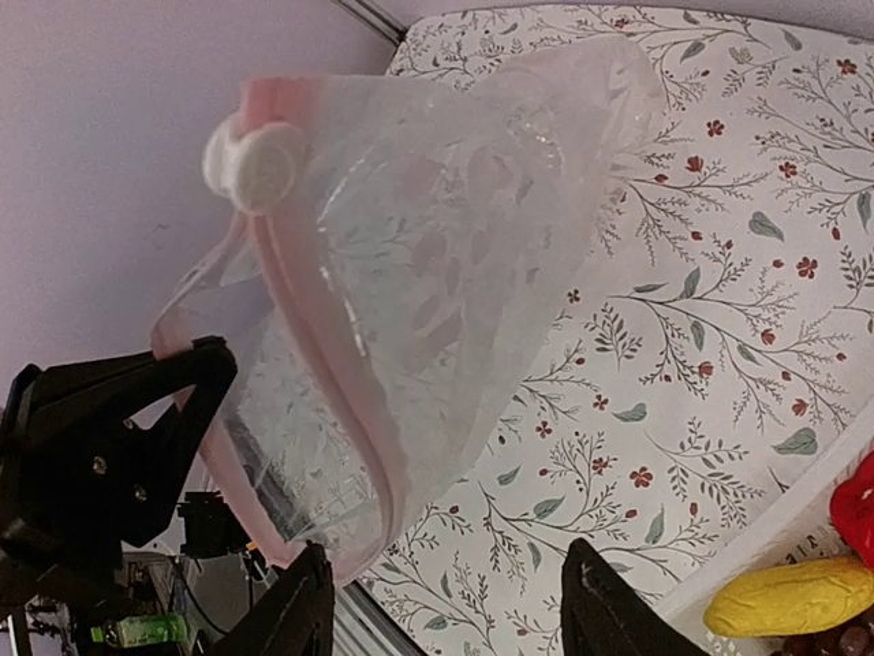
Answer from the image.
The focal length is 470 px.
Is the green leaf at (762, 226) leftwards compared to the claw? nope
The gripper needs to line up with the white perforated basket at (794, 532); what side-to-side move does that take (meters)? 0.241 meters right to line up with the white perforated basket at (794, 532).
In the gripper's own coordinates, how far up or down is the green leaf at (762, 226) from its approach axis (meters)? The up/down offset of the green leaf at (762, 226) from the tool axis, in the end effector's frame, is 0.032 meters up.
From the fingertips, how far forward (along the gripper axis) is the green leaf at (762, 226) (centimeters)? About 23.0 centimeters.
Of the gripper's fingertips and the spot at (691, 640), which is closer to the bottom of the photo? The spot at (691, 640) is closer to the bottom edge than the gripper's fingertips.
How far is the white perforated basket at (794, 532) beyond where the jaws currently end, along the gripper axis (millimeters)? Around 86 millimeters to go.
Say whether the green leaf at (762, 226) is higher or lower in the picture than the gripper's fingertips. The green leaf at (762, 226) is higher in the picture.
